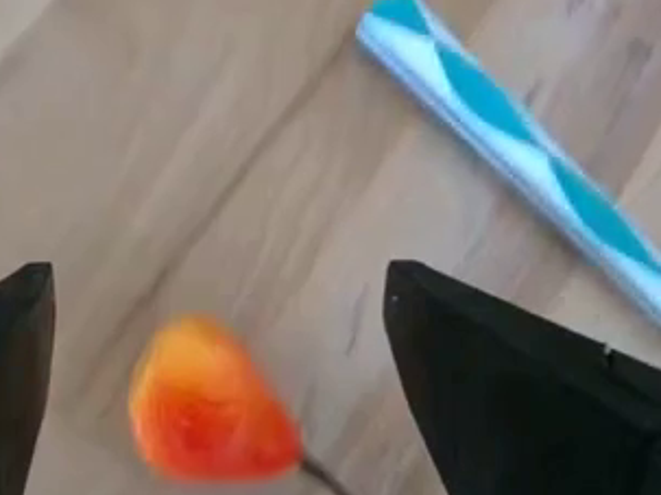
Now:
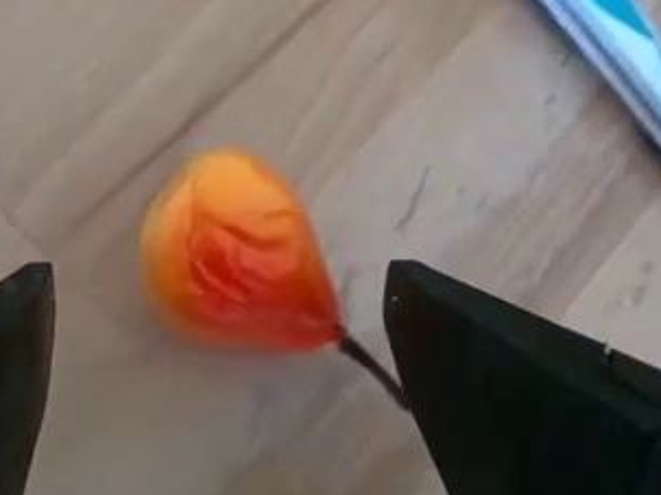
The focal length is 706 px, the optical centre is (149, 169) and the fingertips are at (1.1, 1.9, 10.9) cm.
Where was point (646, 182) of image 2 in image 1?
[558, 269]
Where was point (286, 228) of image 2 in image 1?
[240, 383]
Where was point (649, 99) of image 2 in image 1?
[543, 200]
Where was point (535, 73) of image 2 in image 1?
[448, 185]
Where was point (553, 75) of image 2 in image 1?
[463, 185]
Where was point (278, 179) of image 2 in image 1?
[228, 339]
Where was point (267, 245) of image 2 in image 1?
[228, 398]
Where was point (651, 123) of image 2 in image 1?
[553, 217]
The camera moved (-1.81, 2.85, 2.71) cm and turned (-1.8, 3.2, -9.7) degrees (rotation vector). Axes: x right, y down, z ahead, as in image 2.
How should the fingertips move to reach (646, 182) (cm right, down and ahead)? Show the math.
In image 1: (558, 269)
Lens distortion: small
With the camera's turn undone = (558, 269) rotated by (1.8, -3.2, 9.7) degrees = (485, 306)
Parallax in x = 485 - 646 = -161 px
Pixels from centre = 485 - 149 = 336 px
Depth = (focal length * move right - pixels from centre * move ahead) / parallax = (706 * (-1.81) - 336 * 2.71) / (-161) = (-1277.86 - 910.56) / (-161) = -2188.42 / (-161) = 13.6 cm
Right of the camera = (x - centre x) * depth / focal length = (646 - 149) * 13.6 / 706 = 9.6 cm
Down from the camera = (y - centre y) * depth / focal length = (182 - 169) * 13.6 / 706 = 0.3 cm
Offset = (right, down, depth) - fingertips = (9.6, 0.3, 13.6) - (1.1, 1.9, 10.9) = (8.5, -1.6, 2.7) cm
Between the fingers? no
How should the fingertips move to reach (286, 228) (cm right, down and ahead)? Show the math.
In image 1: (240, 383)
Lens distortion: small
With the camera's turn undone = (240, 383) rotated by (1.8, -3.2, 9.7) degrees = (165, 367)
Parallax in y = 367 - 228 = 139 px
Pixels from centre = 367 - 169 = 198 px
Depth = (focal length * move down - pixels from centre * move ahead) / parallax = (706 * 2.85 - 198 * 2.71) / 139 = (2012.1 - 536.58) / 139 = 1475.52 / 139 = 10.6 cm
Right of the camera = (x - centre x) * depth / focal length = (286 - 149) * 10.6 / 706 = 2.1 cm
Down from the camera = (y - centre y) * depth / focal length = (228 - 169) * 10.6 / 706 = 0.9 cm
Offset = (right, down, depth) - fingertips = (2.1, 0.9, 10.6) - (1.1, 1.9, 10.9) = (1.0, -1.0, -0.3) cm
Between the fingers? maybe
